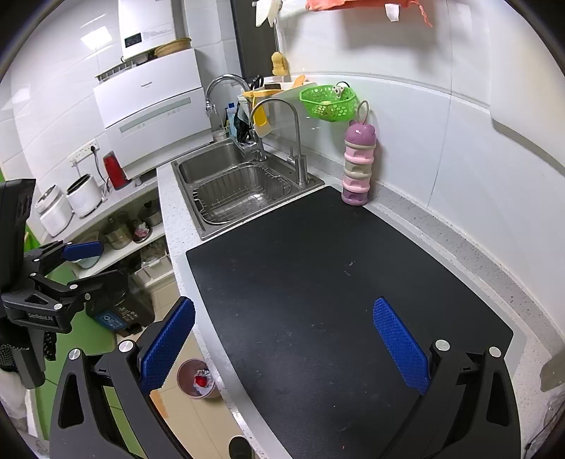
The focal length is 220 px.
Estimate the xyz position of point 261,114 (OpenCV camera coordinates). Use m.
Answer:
(-0.068, -0.367, 0.555)

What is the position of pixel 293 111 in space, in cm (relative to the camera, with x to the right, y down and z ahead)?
(2.4, -34.4, 51.0)

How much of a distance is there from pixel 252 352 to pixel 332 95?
2.071 ft

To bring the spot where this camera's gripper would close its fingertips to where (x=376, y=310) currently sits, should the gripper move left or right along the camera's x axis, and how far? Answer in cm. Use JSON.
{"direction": "right", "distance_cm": 5.0}

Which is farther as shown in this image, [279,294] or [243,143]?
[243,143]

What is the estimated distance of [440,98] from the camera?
0.264 metres

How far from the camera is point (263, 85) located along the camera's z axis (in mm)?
691

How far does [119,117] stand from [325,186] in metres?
1.028

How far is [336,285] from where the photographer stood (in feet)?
1.292

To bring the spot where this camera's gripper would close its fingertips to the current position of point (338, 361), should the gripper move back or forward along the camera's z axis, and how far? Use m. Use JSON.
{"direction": "forward", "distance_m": 0.163}

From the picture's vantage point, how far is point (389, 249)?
43.9cm

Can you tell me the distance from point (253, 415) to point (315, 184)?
23.94 inches

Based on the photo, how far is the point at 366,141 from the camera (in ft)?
1.417

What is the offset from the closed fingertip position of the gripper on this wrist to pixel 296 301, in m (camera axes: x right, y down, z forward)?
(0.021, 0.073, 0.250)

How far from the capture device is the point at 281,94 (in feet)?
1.576

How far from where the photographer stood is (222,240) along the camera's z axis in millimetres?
515

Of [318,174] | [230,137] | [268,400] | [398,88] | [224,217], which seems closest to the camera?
[268,400]

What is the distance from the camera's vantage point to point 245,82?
24.49 inches

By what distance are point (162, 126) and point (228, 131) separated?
0.429 meters

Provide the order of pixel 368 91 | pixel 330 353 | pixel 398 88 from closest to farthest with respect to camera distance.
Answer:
pixel 330 353 → pixel 398 88 → pixel 368 91

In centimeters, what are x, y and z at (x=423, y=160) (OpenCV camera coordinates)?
(30.2, -17.4, 38.0)

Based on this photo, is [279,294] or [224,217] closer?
[279,294]

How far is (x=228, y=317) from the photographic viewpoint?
36.8 centimetres

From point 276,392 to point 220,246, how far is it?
346 mm

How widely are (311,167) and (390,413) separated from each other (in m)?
0.738

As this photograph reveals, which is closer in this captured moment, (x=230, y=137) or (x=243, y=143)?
(x=243, y=143)

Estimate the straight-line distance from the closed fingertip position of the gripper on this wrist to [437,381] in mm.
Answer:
97
